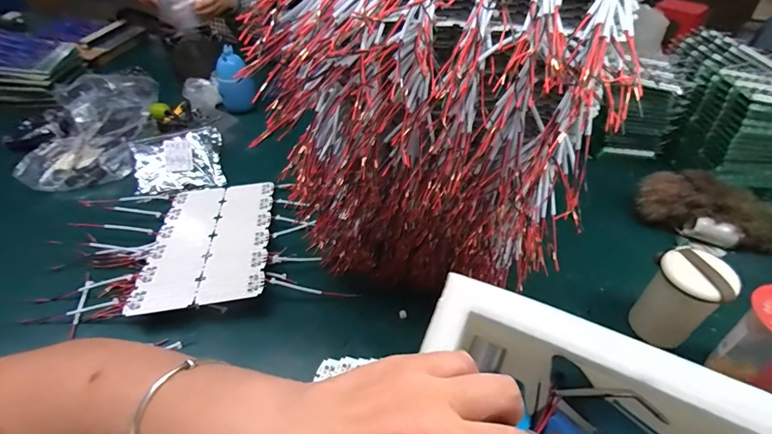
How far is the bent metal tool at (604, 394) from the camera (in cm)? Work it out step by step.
Opposite edges: (553, 391), (668, 420)
Actual size across the view ≈ 7.9 cm
Apparent size = √((668 − 553)² + (420 − 391)²) = 119 px
Focal length ≈ 380 px
Depth = focal length × actual size / apparent size = 380 × 7.9 / 119 = 25.2 cm
